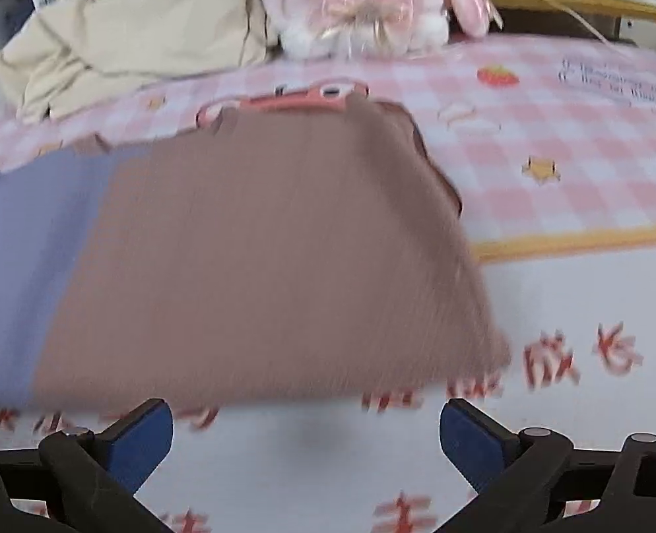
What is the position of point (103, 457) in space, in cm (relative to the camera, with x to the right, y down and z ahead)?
(-4.4, 3.8, 8.5)

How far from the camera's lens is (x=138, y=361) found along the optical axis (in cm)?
21.3

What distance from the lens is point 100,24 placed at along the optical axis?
435mm

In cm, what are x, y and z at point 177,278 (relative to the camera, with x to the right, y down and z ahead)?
(-7.7, 0.6, 24.5)

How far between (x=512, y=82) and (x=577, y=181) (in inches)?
5.57

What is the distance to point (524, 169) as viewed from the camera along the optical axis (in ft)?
0.98

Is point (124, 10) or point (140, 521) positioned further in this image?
point (124, 10)

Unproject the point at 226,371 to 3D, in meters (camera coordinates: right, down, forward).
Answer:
(-0.044, 0.045, 0.207)

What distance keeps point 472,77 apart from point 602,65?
0.16 meters

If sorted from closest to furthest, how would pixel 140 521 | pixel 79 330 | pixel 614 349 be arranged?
1. pixel 140 521
2. pixel 614 349
3. pixel 79 330

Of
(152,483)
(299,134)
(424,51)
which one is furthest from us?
(424,51)

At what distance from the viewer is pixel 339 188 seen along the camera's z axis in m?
0.27

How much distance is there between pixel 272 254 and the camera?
0.818 feet

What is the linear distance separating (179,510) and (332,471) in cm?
6.3

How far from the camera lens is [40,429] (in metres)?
0.20

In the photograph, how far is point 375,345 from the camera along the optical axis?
0.683ft

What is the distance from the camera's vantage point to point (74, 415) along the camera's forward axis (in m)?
0.20

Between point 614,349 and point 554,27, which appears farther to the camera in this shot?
point 554,27

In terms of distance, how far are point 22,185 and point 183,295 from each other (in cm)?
20.1

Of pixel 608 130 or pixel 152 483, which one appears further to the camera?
pixel 608 130

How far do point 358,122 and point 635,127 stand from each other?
0.757 ft

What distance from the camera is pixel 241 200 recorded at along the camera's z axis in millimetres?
278

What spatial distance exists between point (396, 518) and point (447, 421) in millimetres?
69
